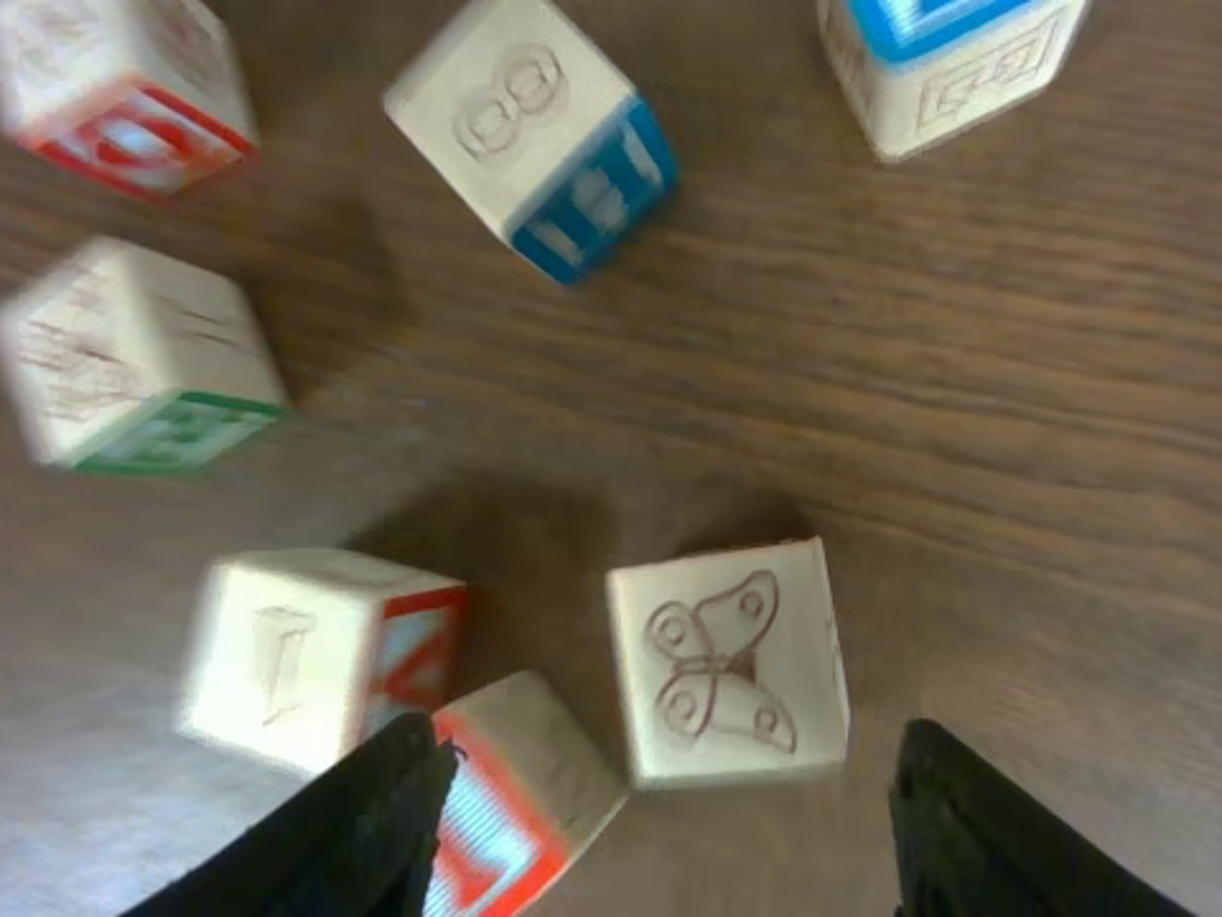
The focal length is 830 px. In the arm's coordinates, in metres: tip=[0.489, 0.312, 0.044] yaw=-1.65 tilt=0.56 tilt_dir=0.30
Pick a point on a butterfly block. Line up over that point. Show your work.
Butterfly block: pixel (724, 615)
Where the gripper would land: (695, 719)
Error right in the image ≈ 0.005 m
Error up in the image ≈ 0.014 m
Image right, in the arm's axes = (cos(yaw), sin(yaw)) = (cos(-1.65), sin(-1.65)) = (-0.079, -0.997)
Image up, in the arm's axes = (-sin(yaw), cos(yaw)) = (0.997, -0.079)
Move = error right * image right + error up * image up = 0.005 * (-0.079, -0.997) + 0.014 * (0.997, -0.079) = (0.014, -0.006) m
New position = tip + move = (0.489, 0.312) + (0.014, -0.006) = (0.503, 0.306) m
Length of the move = sqrt(0.014^2 + (-0.006)^2) = 0.015 m
Lined up before moving (within 0.02 m)? 0.015 < 0.02, so yes
